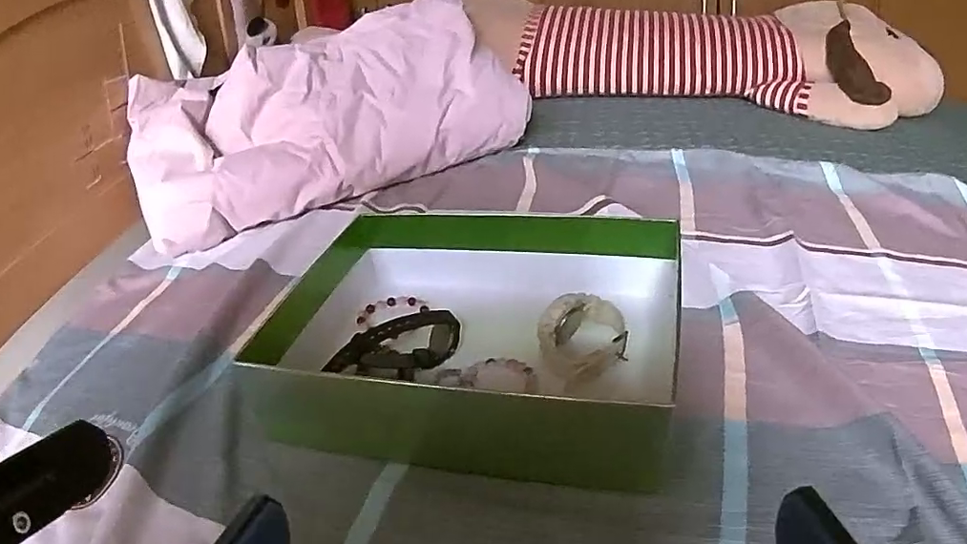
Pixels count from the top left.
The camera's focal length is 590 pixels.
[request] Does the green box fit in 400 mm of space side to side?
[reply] yes
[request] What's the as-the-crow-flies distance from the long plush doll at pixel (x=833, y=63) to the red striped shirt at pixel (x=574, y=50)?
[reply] about 460 mm
